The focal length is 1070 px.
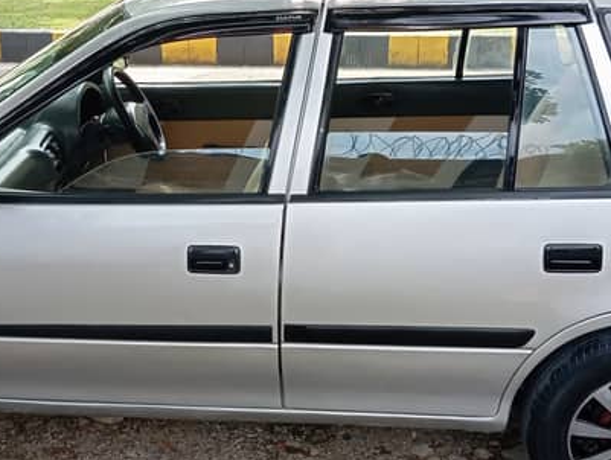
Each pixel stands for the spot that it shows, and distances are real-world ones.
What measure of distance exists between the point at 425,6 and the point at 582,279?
847mm

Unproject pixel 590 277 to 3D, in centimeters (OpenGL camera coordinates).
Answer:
(73, -12, -282)

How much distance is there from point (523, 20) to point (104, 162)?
4.35 ft

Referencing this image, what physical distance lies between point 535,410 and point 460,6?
1.12 m

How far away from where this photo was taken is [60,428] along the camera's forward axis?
3.53m

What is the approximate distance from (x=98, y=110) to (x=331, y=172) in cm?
99

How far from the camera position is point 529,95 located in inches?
117

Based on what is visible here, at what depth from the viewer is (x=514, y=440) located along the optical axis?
11.6 feet

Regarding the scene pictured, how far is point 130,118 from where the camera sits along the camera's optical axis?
3.63 meters

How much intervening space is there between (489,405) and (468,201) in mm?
582

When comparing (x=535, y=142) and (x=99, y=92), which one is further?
(x=99, y=92)

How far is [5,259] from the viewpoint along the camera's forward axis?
2883 millimetres

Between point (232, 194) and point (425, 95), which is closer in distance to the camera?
point (232, 194)

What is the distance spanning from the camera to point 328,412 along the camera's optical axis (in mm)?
3048

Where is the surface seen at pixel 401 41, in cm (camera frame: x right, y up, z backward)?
(26, 52, -298)

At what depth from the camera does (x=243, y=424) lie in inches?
142

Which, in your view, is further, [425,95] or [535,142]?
[425,95]

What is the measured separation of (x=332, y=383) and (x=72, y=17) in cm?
1056

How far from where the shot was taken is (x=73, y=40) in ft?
10.6

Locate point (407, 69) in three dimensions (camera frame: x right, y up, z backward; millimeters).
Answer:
(326, 518, -3500)

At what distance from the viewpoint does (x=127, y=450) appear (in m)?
3.42
